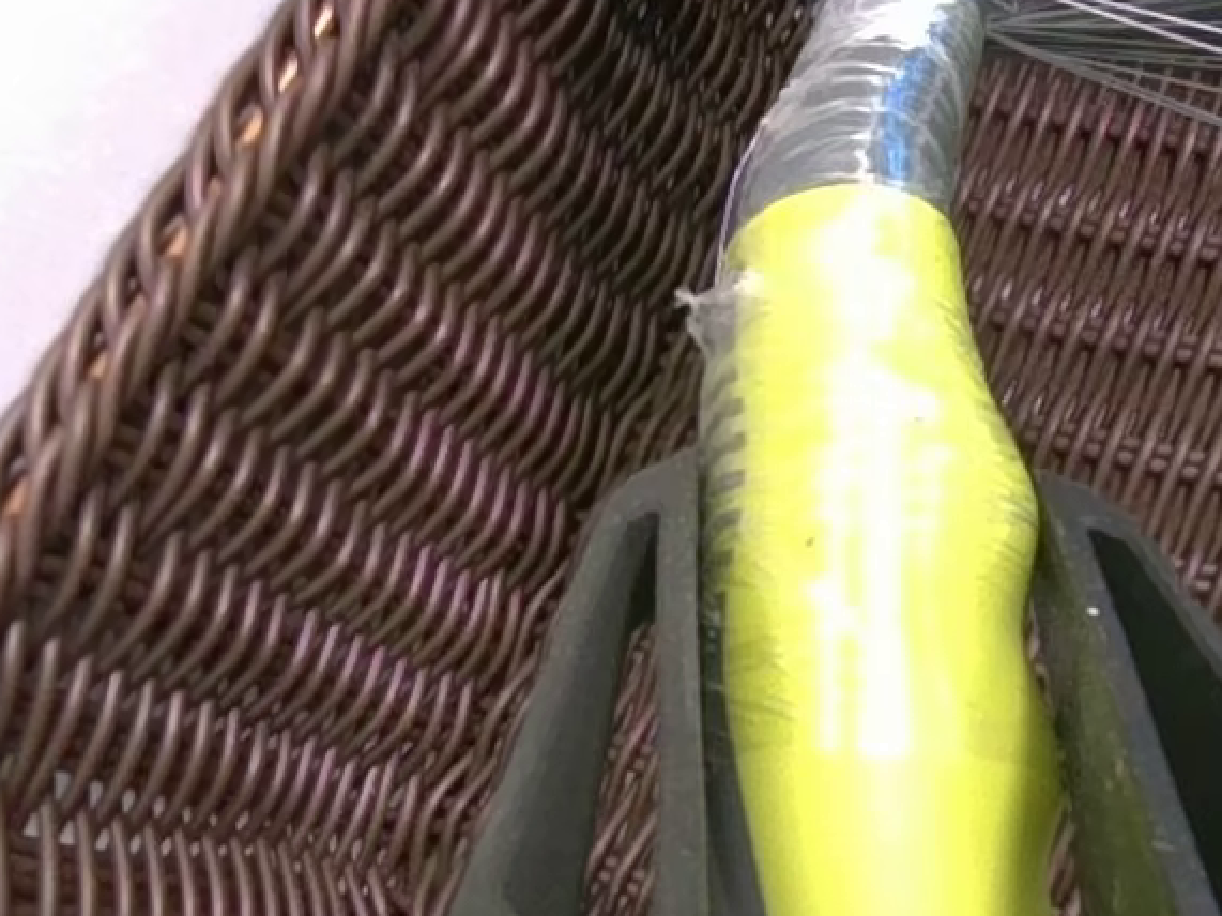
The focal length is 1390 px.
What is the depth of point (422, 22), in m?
0.21
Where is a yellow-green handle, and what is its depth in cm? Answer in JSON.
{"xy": [874, 508], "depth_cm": 11.0}
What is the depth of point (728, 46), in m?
0.28
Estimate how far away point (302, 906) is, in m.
0.23
